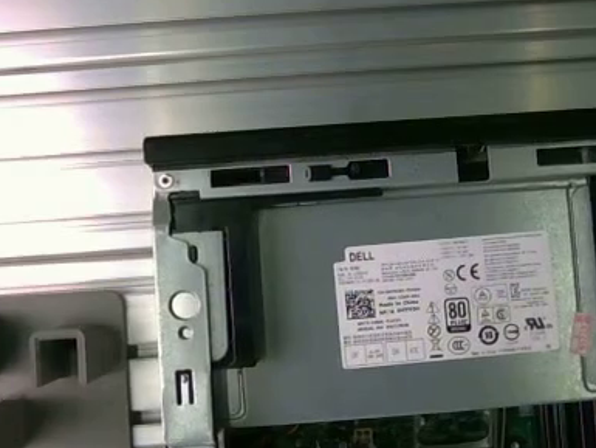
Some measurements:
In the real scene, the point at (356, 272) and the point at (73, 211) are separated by 8.9 inches, point to point.
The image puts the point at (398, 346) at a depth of 8.4 inches.
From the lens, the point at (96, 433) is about 14.3 inches away.
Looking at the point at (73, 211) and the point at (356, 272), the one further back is the point at (73, 211).
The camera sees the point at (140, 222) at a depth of 14.8 inches.
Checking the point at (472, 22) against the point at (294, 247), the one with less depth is the point at (294, 247).
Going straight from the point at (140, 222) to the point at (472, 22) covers 9.5 inches.
